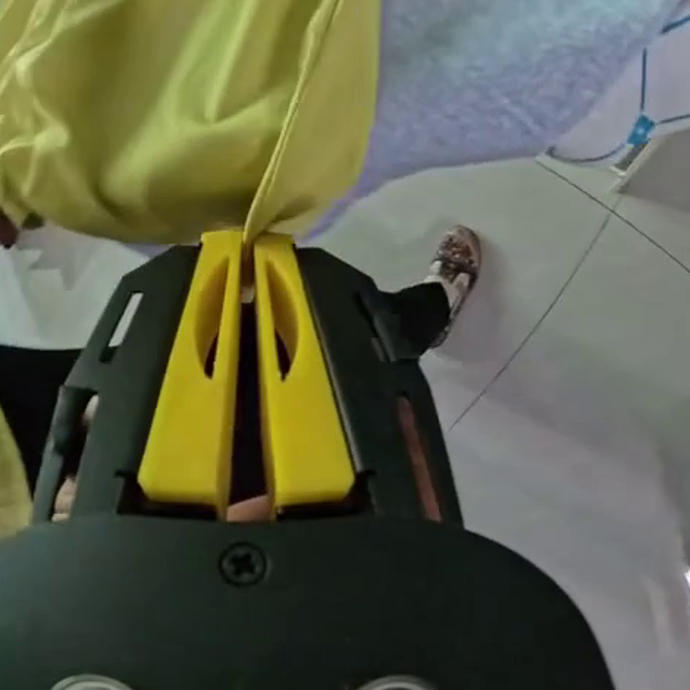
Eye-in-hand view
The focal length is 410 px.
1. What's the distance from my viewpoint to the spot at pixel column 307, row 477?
Roughly 6.8 centimetres
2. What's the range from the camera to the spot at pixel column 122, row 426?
Roughly 6.6 centimetres
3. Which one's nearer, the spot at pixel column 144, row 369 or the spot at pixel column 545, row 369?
The spot at pixel column 144, row 369
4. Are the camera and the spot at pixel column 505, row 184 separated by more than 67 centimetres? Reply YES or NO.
YES
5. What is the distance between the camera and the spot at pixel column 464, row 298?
Roughly 98.0 centimetres
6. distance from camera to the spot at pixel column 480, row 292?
Roughly 97.4 centimetres
